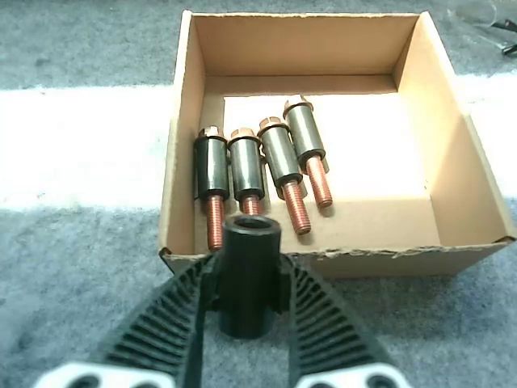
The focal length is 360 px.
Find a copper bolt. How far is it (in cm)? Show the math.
Pixel: (292, 190)
Edges: (288, 181), (304, 234)
Size in pixels = √((304 − 288)² + (234 − 181)²) = 55 px
True size ≈ 3.2 cm
Distance = focal length × true size / size in pixels = 360 × 3.2 / 55 = 20.9 cm
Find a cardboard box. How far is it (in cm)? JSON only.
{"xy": [418, 209], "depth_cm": 21.6}
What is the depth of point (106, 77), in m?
0.262
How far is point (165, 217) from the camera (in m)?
0.152
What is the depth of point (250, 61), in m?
0.253
